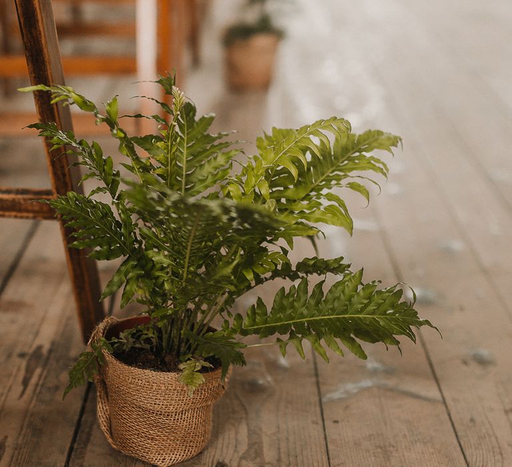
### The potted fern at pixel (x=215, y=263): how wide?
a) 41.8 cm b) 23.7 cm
a) 41.8 cm

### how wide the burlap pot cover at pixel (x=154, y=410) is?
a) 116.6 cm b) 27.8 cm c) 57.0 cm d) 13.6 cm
d) 13.6 cm

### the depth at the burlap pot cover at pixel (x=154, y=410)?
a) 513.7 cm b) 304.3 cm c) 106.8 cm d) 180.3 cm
c) 106.8 cm

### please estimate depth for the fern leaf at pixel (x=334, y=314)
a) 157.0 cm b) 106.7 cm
b) 106.7 cm

